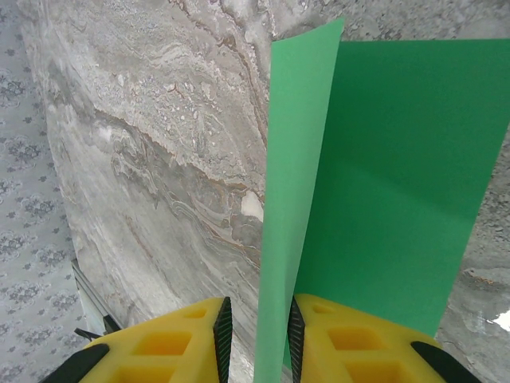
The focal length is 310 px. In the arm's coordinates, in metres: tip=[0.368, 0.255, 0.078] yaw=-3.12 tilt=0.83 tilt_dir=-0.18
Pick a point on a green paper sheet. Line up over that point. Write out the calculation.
Green paper sheet: pixel (398, 159)
Spot straight below the gripper: (358, 247)
Gap right in the image ≈ 0.012 m
Gap up in the image ≈ 0.039 m
Image right, in the arm's axes = (cos(yaw), sin(yaw)) = (cos(-3.12), sin(-3.12)) = (-1.000, -0.022)
Image up, in the arm's axes = (-sin(yaw), cos(yaw)) = (0.022, -1.000)
Move = gap right × image right + gap up × image up = 0.012 × (-1.000, -0.022) + 0.039 × (0.022, -1.000) = (-0.011, -0.039) m
Target = tip + move = (0.368, 0.255) + (-0.011, -0.039) = (0.357, 0.216) m
Distance to move = √((-0.011)² + (-0.039)²) = 0.041 m
Lined up before the move (within 0.02 m)? 0.041 ≥ 0.02, so no
